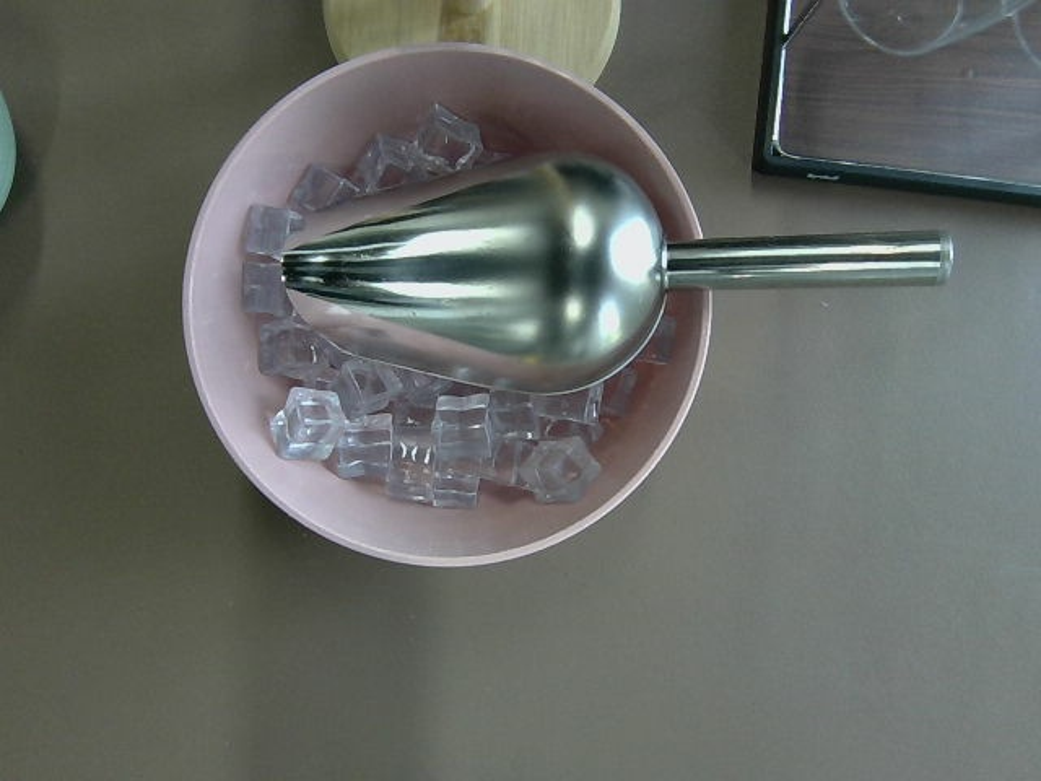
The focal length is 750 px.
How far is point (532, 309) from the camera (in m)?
0.275
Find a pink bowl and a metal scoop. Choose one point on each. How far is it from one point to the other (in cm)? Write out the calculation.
Pink bowl: at (529, 106), depth ≈ 31.0 cm
Metal scoop: at (522, 280), depth ≈ 27.3 cm
Offset across the image ≈ 7.7 cm
Depth offset = 31.0 - 27.3 = 3.7 cm
Distance = √(offset across the image² + depth offset²) = √(7.7² + 3.7²) = 8.5 cm
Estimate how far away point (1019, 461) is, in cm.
38.6
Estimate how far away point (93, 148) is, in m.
0.383
